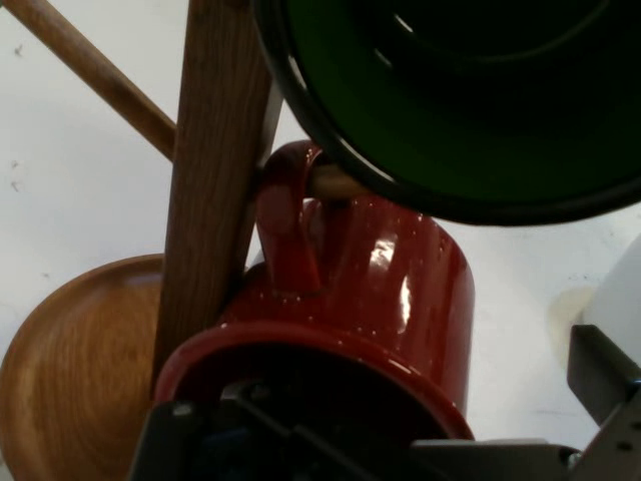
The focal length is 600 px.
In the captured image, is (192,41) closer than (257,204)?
Yes

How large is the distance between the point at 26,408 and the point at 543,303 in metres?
0.296

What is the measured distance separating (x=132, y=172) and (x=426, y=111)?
277mm

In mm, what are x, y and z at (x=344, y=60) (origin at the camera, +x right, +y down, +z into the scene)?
(5, -40, 134)

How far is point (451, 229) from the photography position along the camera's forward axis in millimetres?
418

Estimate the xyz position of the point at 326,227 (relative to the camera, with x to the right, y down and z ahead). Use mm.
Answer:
(2, -4, 198)

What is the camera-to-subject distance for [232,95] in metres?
0.154

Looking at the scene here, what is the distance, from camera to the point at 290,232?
170 mm

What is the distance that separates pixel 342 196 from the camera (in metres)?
0.175

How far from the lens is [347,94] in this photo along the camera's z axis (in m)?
0.127

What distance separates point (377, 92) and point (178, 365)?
0.097m

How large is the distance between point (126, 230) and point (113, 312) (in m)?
0.070

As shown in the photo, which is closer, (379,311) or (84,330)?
(379,311)

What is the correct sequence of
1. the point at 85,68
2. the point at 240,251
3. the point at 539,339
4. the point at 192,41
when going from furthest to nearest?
the point at 539,339 > the point at 240,251 > the point at 85,68 > the point at 192,41

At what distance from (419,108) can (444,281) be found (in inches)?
3.01

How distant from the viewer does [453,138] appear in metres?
0.136

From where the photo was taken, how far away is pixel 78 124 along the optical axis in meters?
0.402

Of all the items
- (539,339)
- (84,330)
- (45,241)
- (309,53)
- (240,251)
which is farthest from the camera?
(539,339)

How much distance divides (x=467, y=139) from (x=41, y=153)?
1.034 ft

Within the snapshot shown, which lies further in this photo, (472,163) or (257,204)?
(257,204)

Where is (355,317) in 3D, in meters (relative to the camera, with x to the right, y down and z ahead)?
(0.010, 0.022, 0.170)

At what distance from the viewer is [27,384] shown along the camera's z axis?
249 mm

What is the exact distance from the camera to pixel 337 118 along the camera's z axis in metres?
0.118
